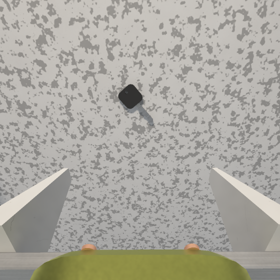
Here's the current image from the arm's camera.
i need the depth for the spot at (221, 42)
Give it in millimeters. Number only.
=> 188
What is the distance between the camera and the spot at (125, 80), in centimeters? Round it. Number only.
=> 21
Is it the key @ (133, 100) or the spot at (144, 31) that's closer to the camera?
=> spot at (144, 31)
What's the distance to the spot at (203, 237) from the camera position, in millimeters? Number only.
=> 330
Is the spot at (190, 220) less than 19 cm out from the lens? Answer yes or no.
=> No
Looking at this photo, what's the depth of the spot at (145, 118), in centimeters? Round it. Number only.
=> 23
